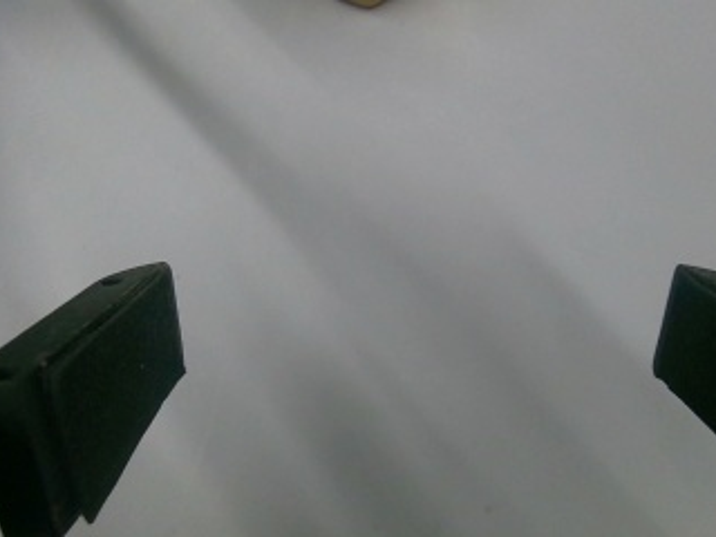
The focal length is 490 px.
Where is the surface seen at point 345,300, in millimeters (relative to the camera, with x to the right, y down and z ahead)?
(-4, 11, 159)

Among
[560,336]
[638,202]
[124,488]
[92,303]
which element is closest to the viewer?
[92,303]

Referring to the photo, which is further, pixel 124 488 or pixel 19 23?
pixel 19 23

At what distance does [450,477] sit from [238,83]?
157 mm

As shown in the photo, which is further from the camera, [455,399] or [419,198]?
[419,198]

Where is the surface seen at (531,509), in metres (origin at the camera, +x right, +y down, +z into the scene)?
(0.051, 0.071, 0.141)

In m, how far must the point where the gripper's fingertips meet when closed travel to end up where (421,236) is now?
0.06

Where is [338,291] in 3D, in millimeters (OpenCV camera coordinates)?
(-6, 8, 160)

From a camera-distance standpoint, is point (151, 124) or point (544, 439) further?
point (151, 124)

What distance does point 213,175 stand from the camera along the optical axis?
17.1 cm

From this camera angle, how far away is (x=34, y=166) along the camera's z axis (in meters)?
0.17

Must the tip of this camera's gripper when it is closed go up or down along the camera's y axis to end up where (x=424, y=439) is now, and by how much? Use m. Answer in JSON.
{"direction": "down", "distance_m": 0.045}

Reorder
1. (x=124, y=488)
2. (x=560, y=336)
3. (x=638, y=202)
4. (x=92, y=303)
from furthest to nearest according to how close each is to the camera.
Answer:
(x=638, y=202)
(x=560, y=336)
(x=124, y=488)
(x=92, y=303)

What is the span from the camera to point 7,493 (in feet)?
0.19

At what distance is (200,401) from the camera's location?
145mm

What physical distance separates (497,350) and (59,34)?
0.649ft

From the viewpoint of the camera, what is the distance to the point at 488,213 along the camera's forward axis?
6.88 inches

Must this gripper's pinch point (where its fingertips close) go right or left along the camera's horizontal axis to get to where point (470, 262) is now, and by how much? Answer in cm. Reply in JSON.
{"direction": "right", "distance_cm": 2.6}

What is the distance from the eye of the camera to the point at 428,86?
193 mm

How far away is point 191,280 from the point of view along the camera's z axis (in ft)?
0.52

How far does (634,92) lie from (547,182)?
65 millimetres

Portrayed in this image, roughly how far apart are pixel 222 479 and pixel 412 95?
0.15 metres

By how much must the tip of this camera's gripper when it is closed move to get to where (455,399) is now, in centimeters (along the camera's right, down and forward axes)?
(1.7, 3.4, 3.9)

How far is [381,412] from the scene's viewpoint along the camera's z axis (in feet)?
0.48

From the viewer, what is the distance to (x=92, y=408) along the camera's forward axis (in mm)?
66

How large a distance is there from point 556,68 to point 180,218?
163 millimetres

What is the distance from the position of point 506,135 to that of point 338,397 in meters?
0.12
